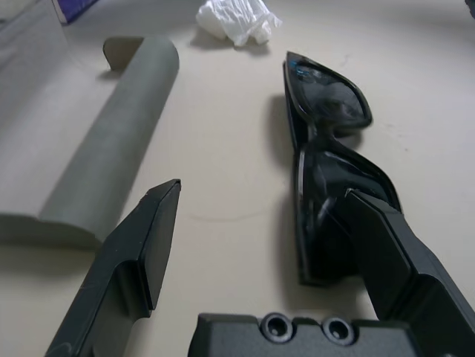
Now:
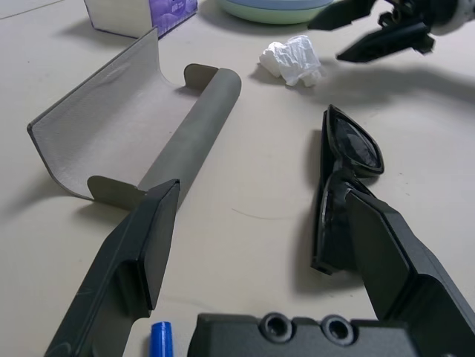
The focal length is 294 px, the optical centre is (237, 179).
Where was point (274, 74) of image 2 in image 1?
[217, 36]
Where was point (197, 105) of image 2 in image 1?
[119, 87]
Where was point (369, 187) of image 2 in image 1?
[357, 148]
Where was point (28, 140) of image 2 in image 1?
out of view
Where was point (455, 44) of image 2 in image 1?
out of view
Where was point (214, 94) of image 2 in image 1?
[141, 69]
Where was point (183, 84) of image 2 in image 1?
[107, 68]
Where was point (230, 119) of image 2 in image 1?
[171, 99]
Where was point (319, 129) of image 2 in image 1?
[280, 91]
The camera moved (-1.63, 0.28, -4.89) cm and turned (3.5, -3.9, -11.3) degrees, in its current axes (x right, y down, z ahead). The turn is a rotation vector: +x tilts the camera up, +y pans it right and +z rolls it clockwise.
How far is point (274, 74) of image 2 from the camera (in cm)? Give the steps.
In image 1: (217, 36)
Lens distortion: small
With the camera's turn undone = (217, 36) rotated by (-3.5, 3.9, 11.3) degrees = (263, 58)
Parallax in y = 58 - 74 = -16 px
Pixels from centre = 58 - 179 = -121 px
Depth = (focal length * move down - pixels from centre * move ahead) / parallax = (294 * 0.28 - (-121) * (-4.89)) / (-16) = (82.32 - 591.69) / (-16) = -509.37 / (-16) = 31.8 cm
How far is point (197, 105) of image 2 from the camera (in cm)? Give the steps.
In image 1: (119, 87)
Lens distortion: small
With the camera's turn undone = (119, 87) rotated by (-3.5, 3.9, 11.3) degrees = (161, 90)
Parallax in x = 161 - 197 = -36 px
Pixels from centre = 161 - 237 = -76 px
Depth = (focal length * move right - pixels from centre * move ahead) / parallax = (294 * (-1.63) - (-76) * (-4.89)) / (-36) = (-479.22 - 371.64) / (-36) = -850.86 / (-36) = 23.6 cm
